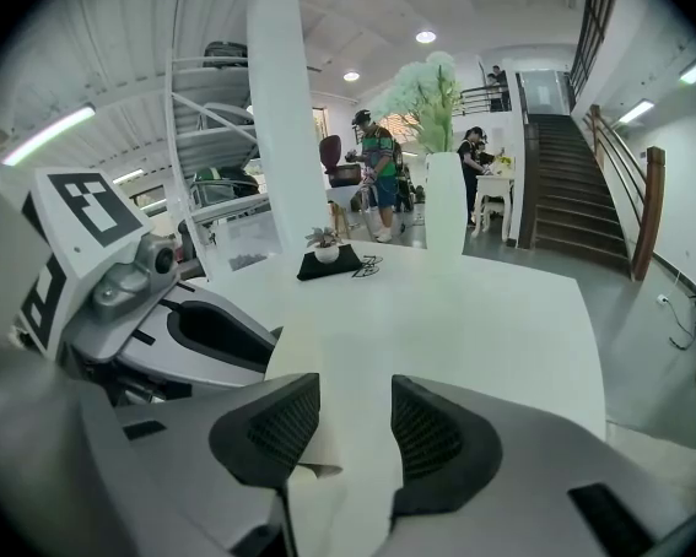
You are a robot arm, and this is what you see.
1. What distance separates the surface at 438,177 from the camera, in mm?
261mm
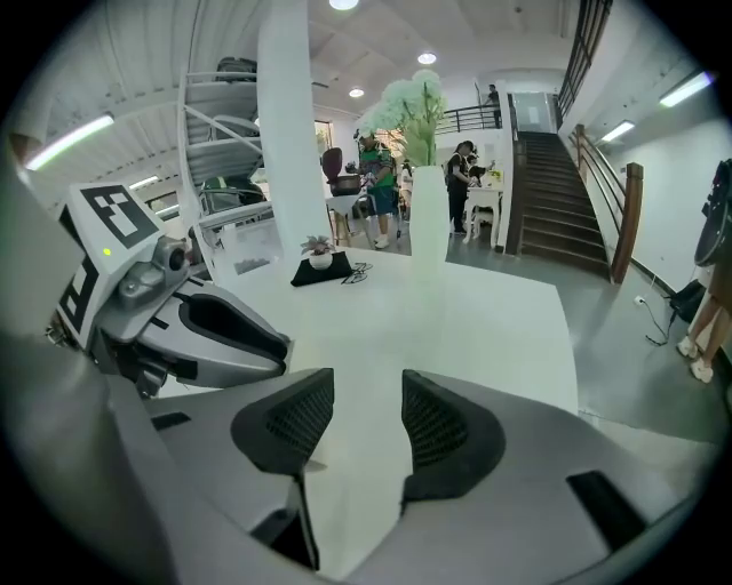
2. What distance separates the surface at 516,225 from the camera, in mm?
1606mm
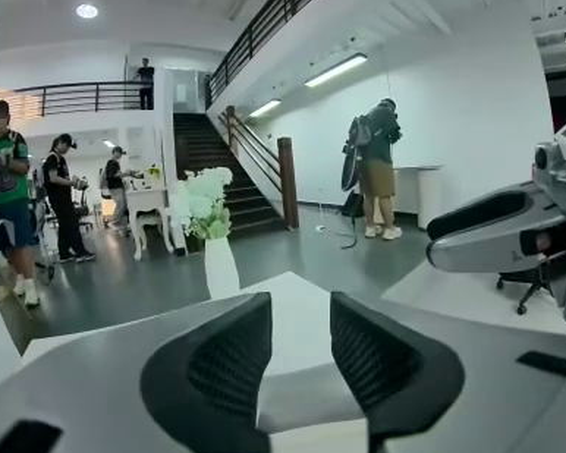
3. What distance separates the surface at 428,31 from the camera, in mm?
1726mm
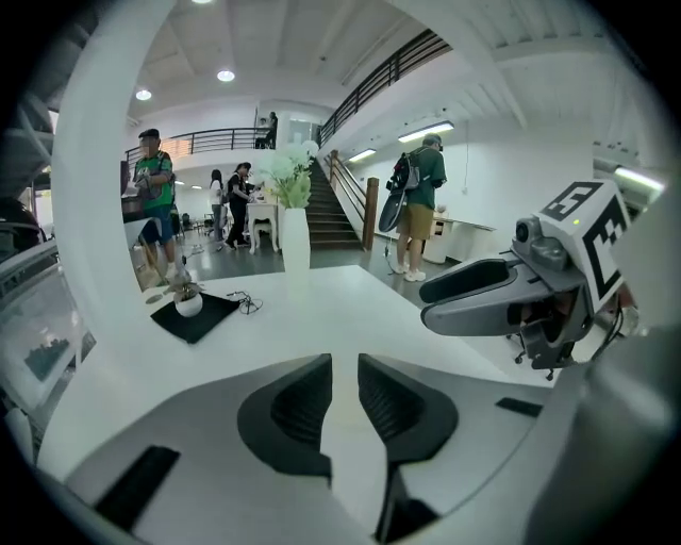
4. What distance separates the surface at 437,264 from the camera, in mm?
2379mm
